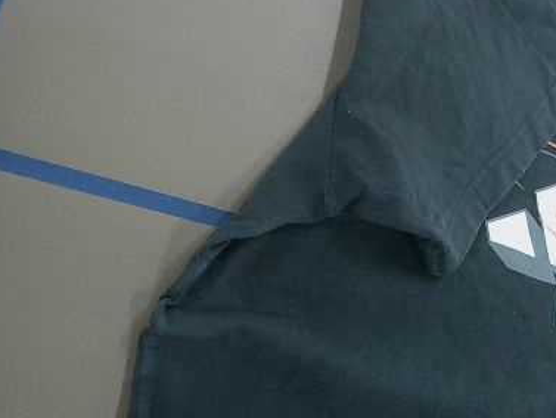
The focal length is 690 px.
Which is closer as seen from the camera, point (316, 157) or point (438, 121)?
point (316, 157)

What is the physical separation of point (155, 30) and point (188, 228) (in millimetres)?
109

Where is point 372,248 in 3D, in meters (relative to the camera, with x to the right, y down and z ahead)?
(0.055, 0.023, 0.401)

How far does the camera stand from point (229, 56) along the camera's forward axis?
393mm

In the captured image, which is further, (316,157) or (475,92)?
(475,92)

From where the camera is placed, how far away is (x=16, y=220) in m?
0.336

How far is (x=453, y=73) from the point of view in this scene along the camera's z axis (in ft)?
1.462

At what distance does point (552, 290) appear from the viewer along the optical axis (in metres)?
0.446

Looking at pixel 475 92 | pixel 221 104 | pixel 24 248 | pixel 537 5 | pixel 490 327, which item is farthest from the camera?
pixel 537 5

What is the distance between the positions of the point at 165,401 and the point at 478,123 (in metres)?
0.260

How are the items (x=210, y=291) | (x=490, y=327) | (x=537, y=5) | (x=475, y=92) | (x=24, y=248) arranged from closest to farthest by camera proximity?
(x=24, y=248) → (x=210, y=291) → (x=490, y=327) → (x=475, y=92) → (x=537, y=5)

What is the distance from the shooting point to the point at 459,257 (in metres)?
0.408

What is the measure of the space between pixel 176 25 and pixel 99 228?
12.0 cm

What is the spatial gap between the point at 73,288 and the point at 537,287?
0.942ft

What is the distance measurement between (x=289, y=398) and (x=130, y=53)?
20.0 cm

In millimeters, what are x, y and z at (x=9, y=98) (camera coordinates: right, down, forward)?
(-129, -54, 344)

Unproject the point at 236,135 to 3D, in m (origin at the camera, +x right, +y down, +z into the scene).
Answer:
(-0.023, -0.041, 0.387)

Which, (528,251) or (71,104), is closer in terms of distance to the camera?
(71,104)

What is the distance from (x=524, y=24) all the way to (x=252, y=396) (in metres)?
0.325

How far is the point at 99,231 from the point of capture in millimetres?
349

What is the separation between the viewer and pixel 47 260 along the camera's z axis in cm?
33.8

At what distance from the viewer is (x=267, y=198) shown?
0.377 metres

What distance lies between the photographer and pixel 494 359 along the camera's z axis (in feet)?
1.364
